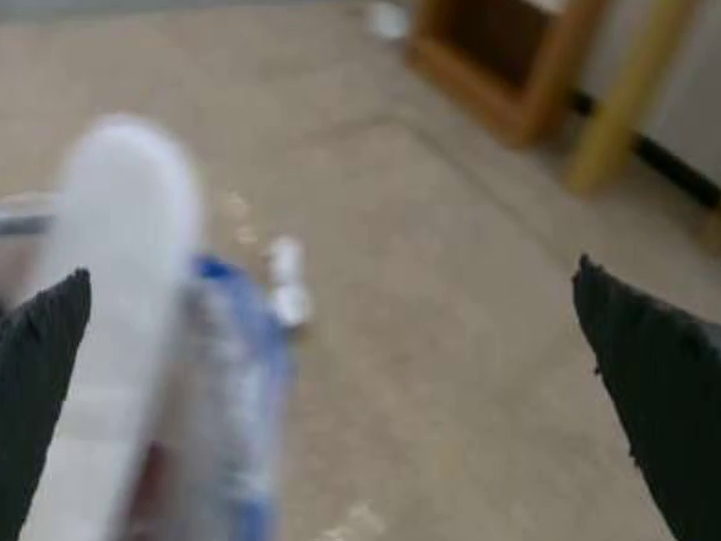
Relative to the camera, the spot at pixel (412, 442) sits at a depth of 0.88m.
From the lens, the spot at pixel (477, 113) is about 1.69m away.
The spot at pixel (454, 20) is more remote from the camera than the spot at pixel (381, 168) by 0.43m.
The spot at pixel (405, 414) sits 0.91m from the camera.
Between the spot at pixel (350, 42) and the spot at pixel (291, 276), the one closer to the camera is the spot at pixel (291, 276).
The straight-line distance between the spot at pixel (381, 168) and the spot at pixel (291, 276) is 0.49m.
